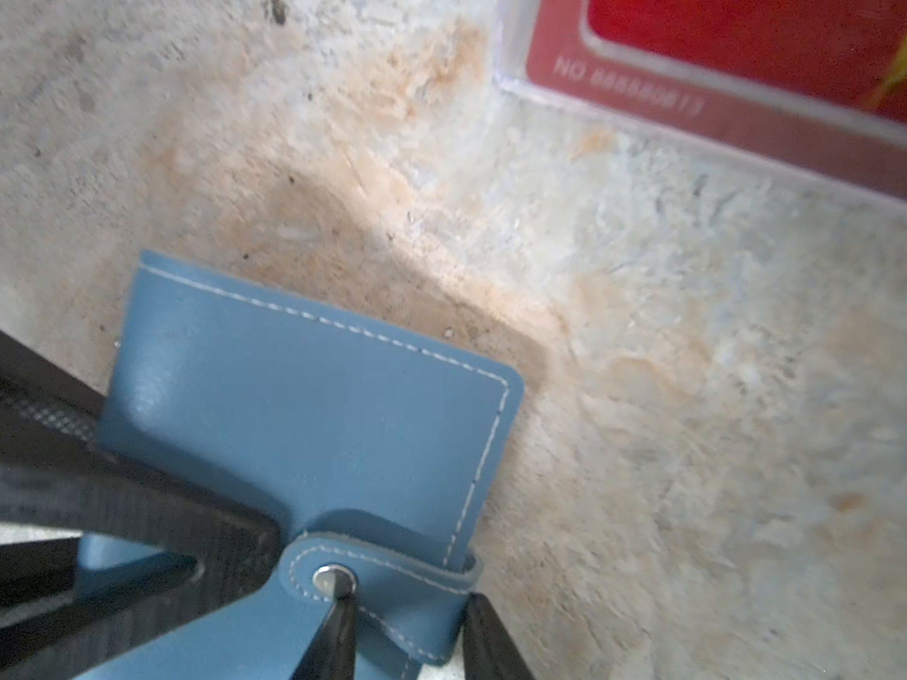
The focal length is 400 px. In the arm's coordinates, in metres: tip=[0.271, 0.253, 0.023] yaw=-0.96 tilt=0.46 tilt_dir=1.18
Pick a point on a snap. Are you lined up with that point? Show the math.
Snap: pixel (328, 580)
Where the gripper would land: (398, 620)
Offset right in the image ≈ -0.012 m
Offset up in the image ≈ 0.014 m
Image right, in the arm's axes = (cos(yaw), sin(yaw)) = (cos(-0.96), sin(-0.96)) = (0.574, -0.819)
Image up, in the arm's axes = (-sin(yaw), cos(yaw)) = (0.819, 0.574)
Move = offset right × image right + offset up × image up = -0.012 × (0.574, -0.819) + 0.014 × (0.819, 0.574) = (0.005, 0.018) m
Target = tip + move = (0.271, 0.253) + (0.005, 0.018) = (0.276, 0.271) m
Length of the move = √(0.005² + 0.018²) = 0.019 m
Lined up (within 0.02 m)? 0.019 < 0.02, so yes
